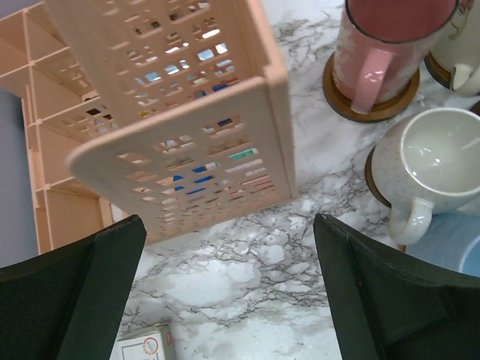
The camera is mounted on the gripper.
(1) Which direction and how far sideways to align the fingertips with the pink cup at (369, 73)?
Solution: 11.2 cm to the right
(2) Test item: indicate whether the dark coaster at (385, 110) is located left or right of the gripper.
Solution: Right
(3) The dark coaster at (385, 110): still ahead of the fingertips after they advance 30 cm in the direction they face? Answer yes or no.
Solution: No
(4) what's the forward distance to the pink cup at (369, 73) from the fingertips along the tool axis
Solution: 14.1 cm
